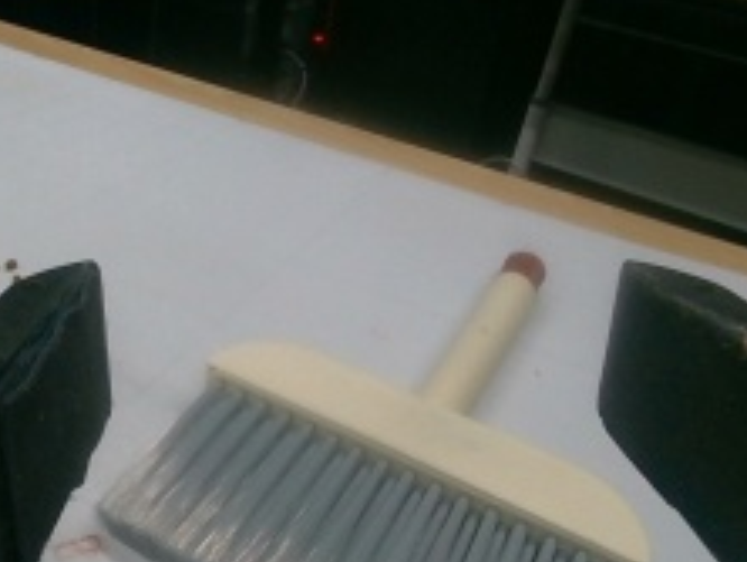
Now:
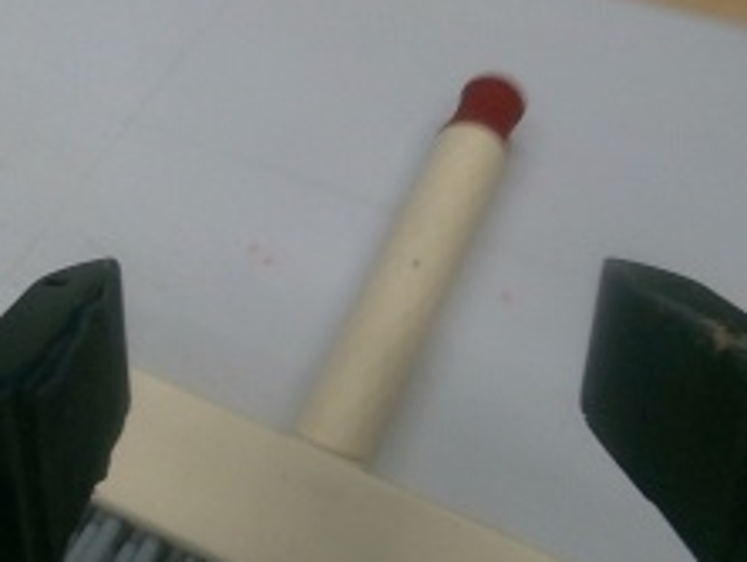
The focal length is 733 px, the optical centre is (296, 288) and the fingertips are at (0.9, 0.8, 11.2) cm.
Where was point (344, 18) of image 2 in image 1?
[423, 223]
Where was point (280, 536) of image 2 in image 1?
[414, 435]
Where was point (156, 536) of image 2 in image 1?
[335, 434]
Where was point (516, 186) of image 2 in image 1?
[540, 319]
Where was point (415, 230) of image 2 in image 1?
[483, 314]
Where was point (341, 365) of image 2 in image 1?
[440, 378]
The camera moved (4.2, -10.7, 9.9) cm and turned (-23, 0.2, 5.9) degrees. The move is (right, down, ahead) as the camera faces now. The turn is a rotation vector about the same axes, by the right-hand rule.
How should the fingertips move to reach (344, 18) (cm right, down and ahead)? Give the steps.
Same point in image 1: (423, 223)
Lens distortion: small
With the camera's turn undone = (423, 223) rotated by (23, -0.2, -5.9) degrees = (412, -117)
Shift in y = -117 - 18 = -135 px
Pixels from centre = -117 - 288 = -405 px
Depth = (focal length * move down - pixels from centre * move ahead) / shift = (733 * (-10.7) - (-405) * 9.9) / (-135) = (-7843.1 - (-4009.5)) / (-135) = -3833.6 / (-135) = 28.4 cm
Right of the camera = (x - centre x) * depth / focal length = (344 - 296) * 28.4 / 733 = 1.9 cm
Down from the camera = (y - centre y) * depth / focal length = (18 - 288) * 28.4 / 733 = -10.5 cm
From the fingertips = (right, down, depth) - fingertips = (1.9, -10.5, 28.4) - (0.9, 0.8, 11.2) = (1.0, -11.3, 17.2) cm
If I closed now, would that point be between the fingertips? no
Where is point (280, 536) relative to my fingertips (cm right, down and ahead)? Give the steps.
Same point in image 1: (414, 435)
Lens distortion: small
With the camera's turn undone = (414, 435) rotated by (23, -0.2, -5.9) degrees = (411, 124)
Shift in y = 124 - 536 = -412 px
Pixels from centre = 124 - 288 = -164 px
Depth = (focal length * move down - pixels from centre * move ahead) / shift = (733 * (-10.7) - (-164) * 9.9) / (-412) = (-7843.1 - (-1623.6)) / (-412) = -6219.5 / (-412) = 15.1 cm
Right of the camera = (x - centre x) * depth / focal length = (280 - 296) * 15.1 / 733 = -0.3 cm
Down from the camera = (y - centre y) * depth / focal length = (536 - 288) * 15.1 / 733 = 5.1 cm
From the fingertips = (right, down, depth) - fingertips = (-0.3, 5.1, 15.1) - (0.9, 0.8, 11.2) = (-1.2, 4.3, 3.9) cm
If I closed now, would that point be between the fingertips? no
